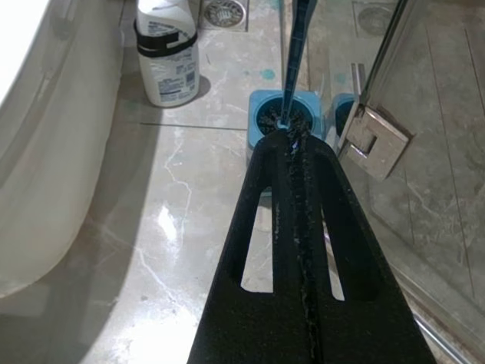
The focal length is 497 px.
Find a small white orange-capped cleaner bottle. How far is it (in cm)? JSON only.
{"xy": [164, 44], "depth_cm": 71.6}
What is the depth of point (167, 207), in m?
0.763
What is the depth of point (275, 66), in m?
0.887
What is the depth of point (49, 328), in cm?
68.0
